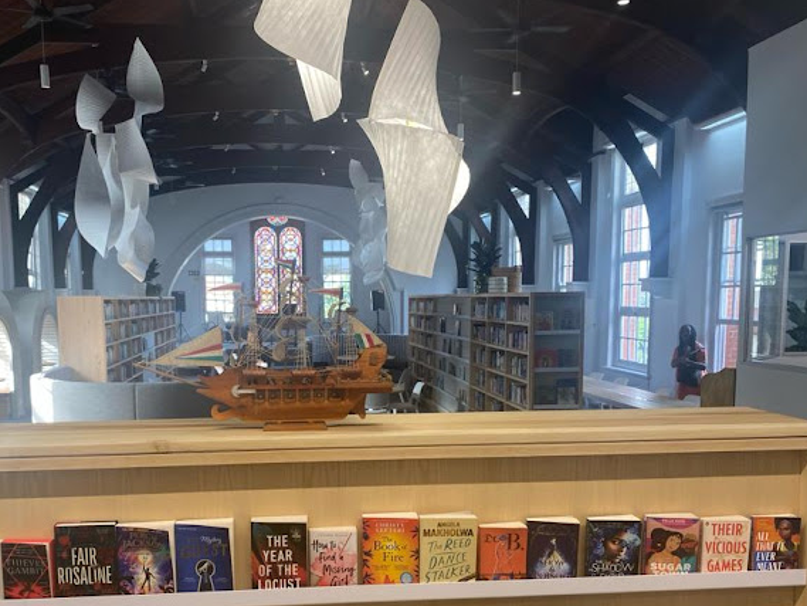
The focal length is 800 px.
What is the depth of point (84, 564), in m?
2.023
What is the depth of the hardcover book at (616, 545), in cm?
215.4
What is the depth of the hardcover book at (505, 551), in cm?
211.7
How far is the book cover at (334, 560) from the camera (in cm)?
208.2
